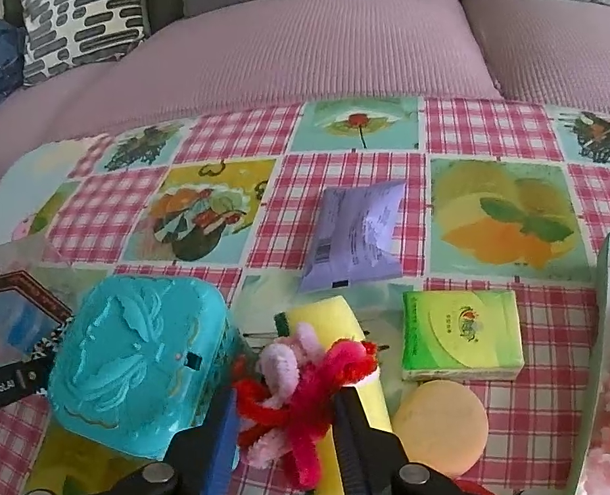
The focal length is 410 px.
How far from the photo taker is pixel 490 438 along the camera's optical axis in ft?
0.576

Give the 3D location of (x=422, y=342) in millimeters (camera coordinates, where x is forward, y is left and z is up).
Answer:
(195, -60, -47)

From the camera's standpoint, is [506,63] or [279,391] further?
[506,63]

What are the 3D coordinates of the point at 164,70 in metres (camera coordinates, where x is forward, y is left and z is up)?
(0.608, 0.230, 0.305)

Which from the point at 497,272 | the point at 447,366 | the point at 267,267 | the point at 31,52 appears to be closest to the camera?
the point at 447,366

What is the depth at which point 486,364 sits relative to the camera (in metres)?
0.181

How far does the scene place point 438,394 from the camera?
184 millimetres

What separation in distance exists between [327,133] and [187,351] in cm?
27.1

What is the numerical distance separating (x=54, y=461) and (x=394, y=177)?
0.332m

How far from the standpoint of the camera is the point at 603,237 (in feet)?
0.765

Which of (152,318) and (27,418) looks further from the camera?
(27,418)

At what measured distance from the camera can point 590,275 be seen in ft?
0.718

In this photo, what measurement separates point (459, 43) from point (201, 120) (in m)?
0.376

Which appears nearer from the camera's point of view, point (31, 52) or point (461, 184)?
point (461, 184)

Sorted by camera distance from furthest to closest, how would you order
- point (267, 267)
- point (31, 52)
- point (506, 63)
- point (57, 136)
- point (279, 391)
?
point (31, 52) → point (57, 136) → point (506, 63) → point (267, 267) → point (279, 391)

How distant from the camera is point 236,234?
309 mm

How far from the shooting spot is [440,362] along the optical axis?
0.187 m

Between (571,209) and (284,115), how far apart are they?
0.284 metres

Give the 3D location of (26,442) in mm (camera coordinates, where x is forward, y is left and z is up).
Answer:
(224, 209, -142)

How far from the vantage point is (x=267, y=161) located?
358mm

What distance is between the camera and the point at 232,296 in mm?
271

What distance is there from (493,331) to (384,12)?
1.922 feet

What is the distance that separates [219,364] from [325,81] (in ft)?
1.261
